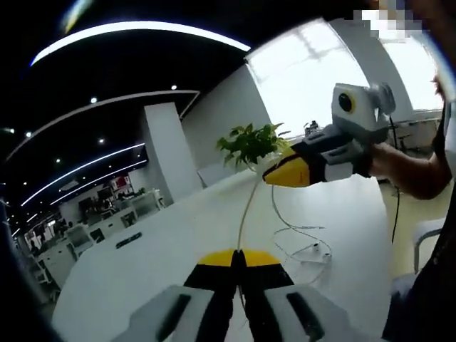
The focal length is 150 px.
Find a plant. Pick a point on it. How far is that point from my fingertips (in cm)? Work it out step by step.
Where the fingertips would meet: pixel (231, 238), depth ≈ 12.4 cm
Plant: pixel (246, 144), depth ≈ 85.4 cm
Ahead = object depth − fingertip depth = 85.4 − 12.4 = 73.0 cm
Right of the fingertips ≈ 6.8 cm
Down from the fingertips ≈ -25.9 cm
Total distance = √(ahead² + right² + down²) = √(73.0² + 6.8² + (-25.9)²) = 77.8 cm
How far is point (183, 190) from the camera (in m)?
2.897
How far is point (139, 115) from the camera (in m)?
2.690
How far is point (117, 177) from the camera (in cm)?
412.0
